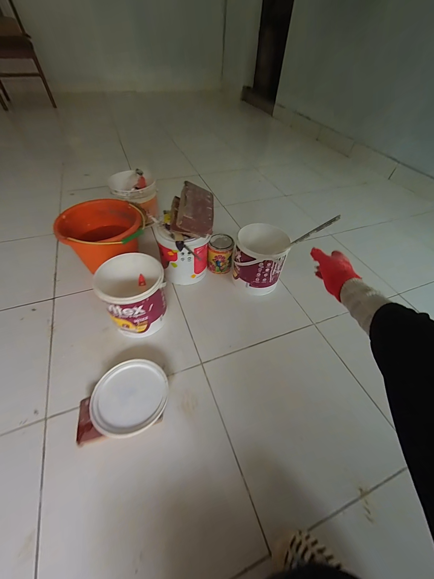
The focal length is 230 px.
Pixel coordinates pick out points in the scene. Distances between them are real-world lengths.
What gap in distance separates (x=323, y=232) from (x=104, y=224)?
0.974 m

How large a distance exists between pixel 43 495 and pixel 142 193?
95.4 cm

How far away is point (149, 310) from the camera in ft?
2.135

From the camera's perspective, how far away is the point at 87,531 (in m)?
0.448

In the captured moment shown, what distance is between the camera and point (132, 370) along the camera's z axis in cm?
60.3

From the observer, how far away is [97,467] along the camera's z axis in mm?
507

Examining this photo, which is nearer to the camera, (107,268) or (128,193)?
(107,268)

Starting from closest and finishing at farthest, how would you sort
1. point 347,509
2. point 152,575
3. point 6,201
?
1. point 152,575
2. point 347,509
3. point 6,201

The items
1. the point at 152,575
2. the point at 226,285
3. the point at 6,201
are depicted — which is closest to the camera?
the point at 152,575

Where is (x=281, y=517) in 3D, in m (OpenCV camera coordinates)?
(0.138, 0.485, 0.499)

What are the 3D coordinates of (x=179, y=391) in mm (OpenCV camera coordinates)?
(-100, 269, 617)

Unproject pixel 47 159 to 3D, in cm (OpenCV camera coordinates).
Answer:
(-134.1, -102.6, 184.9)

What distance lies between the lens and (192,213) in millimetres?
635

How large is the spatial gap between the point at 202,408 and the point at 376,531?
0.421 metres

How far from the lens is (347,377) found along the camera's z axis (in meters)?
0.681

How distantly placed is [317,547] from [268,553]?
93mm

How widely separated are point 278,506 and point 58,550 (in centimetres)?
43.4

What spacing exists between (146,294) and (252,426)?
43.7cm

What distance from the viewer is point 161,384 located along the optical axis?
59.3 cm

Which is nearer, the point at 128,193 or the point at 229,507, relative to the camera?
the point at 229,507

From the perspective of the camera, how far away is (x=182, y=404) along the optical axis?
60.1 centimetres

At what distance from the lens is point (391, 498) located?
0.492 meters

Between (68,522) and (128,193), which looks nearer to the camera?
(68,522)
